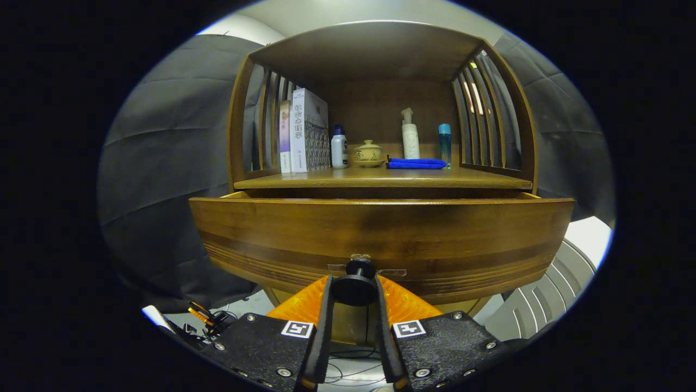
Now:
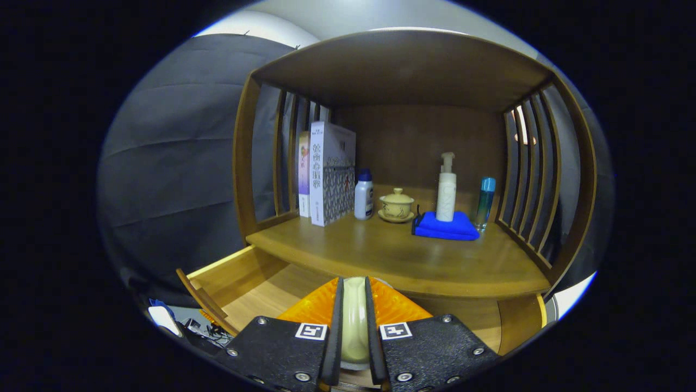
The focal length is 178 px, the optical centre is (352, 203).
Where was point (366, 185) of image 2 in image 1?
[340, 137]
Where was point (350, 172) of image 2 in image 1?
[325, 133]
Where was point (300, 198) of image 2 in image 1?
[282, 156]
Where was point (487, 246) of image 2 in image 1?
[456, 172]
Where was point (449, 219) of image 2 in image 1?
[416, 158]
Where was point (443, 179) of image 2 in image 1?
[405, 129]
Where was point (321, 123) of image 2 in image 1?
[301, 89]
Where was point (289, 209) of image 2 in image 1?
[272, 166]
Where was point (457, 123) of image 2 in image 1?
[412, 91]
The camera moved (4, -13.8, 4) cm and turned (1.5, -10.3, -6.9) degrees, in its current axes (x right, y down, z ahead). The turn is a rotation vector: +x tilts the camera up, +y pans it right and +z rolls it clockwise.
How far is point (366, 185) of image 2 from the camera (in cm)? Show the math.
Match in image 1: (340, 137)
Lens distortion: too large to triangulate
Depth by eye ≈ 40.8 cm
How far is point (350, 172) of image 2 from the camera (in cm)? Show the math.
Match in image 1: (325, 133)
Lens distortion: too large to triangulate
Depth by eye ≈ 46.7 cm
